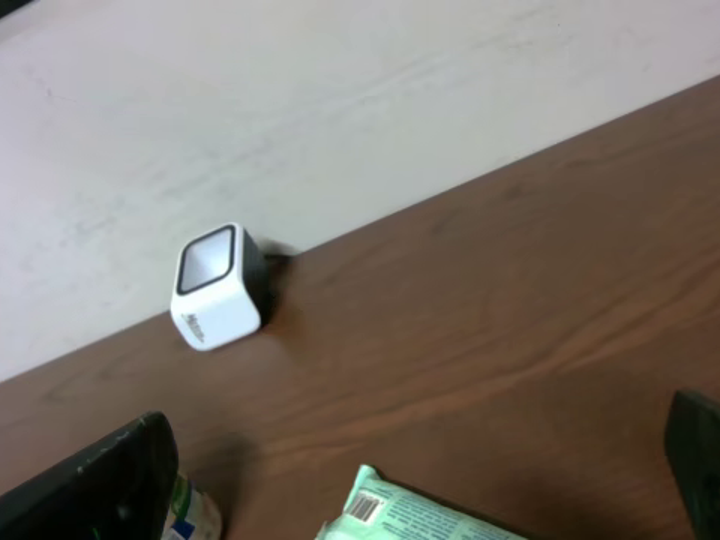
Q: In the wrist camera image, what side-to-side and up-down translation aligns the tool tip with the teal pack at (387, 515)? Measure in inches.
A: left: 0.4 inches / down: 5.8 inches
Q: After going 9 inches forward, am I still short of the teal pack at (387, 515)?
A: no
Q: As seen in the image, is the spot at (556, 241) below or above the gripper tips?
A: above
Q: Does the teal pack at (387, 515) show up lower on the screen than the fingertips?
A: yes
